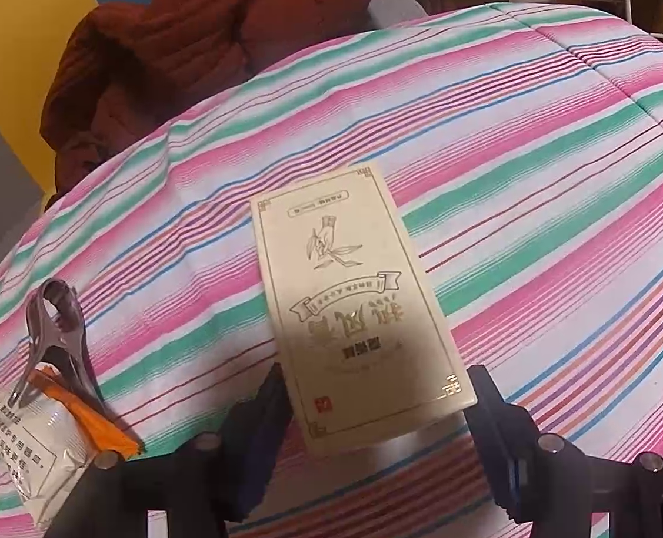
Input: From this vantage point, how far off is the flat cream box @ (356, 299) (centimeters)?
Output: About 11.0 cm
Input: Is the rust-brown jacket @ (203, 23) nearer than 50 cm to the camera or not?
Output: Yep
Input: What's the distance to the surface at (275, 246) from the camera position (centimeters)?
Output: About 12.8 cm
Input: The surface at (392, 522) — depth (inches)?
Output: About 4.7 in
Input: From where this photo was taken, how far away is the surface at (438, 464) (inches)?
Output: About 4.9 in
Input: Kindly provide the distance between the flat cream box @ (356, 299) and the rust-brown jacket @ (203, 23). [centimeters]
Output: About 30.1 cm
